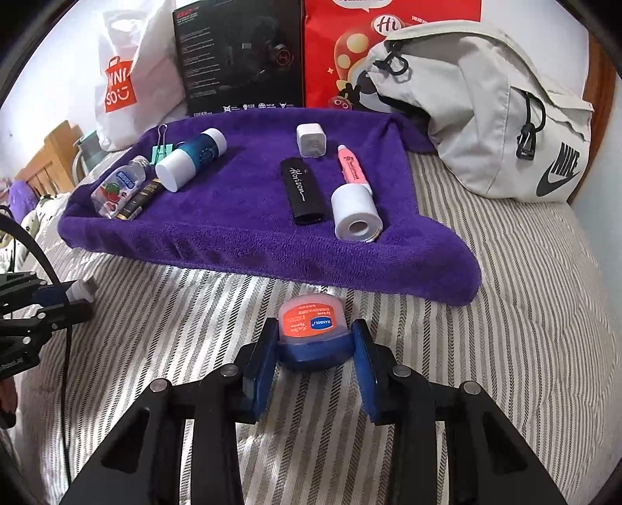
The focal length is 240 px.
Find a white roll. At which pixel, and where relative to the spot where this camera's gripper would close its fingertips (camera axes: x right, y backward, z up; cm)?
(355, 216), offset (2.2, -0.5, 6.4)

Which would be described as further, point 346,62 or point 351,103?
point 351,103

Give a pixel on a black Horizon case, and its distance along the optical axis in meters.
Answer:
(303,190), 0.172 meters

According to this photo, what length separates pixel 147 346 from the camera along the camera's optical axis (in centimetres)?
11.6

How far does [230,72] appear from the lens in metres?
0.257

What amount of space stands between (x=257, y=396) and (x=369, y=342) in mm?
53

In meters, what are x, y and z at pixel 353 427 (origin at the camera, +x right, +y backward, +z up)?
(0.018, -0.094, -0.078)

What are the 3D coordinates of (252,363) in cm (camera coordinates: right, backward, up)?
(-2.4, -8.2, -3.7)

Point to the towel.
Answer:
(240, 229)

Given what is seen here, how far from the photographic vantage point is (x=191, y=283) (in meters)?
0.144

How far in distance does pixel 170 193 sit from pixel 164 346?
0.153m

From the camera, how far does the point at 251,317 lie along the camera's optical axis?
130mm

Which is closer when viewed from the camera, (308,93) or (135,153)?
(135,153)

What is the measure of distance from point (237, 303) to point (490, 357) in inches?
6.22

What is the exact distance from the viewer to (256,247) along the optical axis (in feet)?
0.386

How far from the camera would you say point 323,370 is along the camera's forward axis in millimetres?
112

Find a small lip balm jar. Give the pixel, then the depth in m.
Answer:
(311, 323), 0.108 m

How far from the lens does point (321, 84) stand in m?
0.254

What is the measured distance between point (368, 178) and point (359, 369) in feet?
0.528

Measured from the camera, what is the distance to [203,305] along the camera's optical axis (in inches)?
5.30

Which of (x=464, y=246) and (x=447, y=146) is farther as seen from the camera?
(x=447, y=146)

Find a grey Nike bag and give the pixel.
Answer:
(501, 116)
